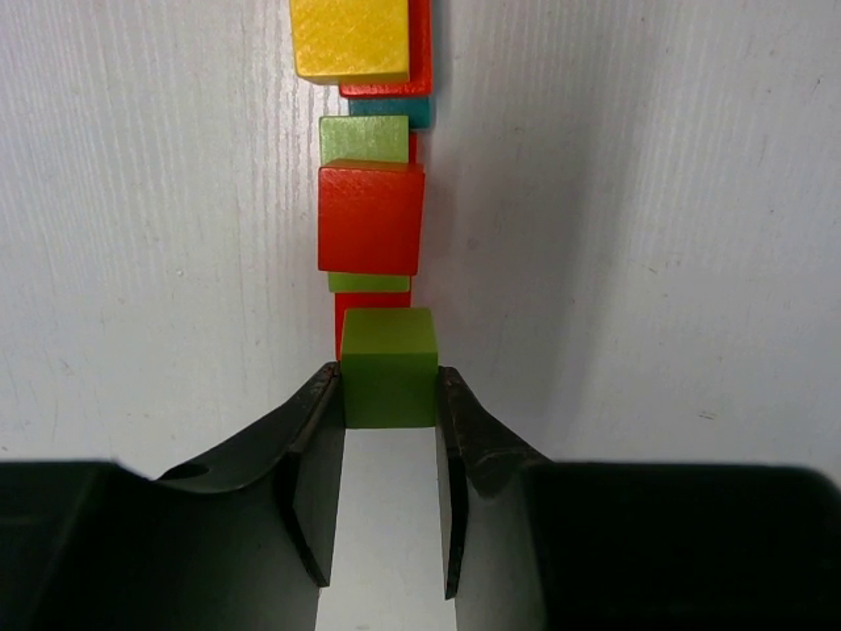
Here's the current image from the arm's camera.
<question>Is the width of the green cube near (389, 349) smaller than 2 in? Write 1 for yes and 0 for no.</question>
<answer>1</answer>
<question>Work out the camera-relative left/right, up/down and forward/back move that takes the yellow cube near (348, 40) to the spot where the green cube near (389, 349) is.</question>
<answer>right by 0.3 in; down by 2.6 in; forward by 1.0 in</answer>
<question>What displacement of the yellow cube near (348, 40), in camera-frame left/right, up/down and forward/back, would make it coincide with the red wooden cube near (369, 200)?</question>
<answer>right by 0.1 in; down by 1.2 in; forward by 0.5 in</answer>
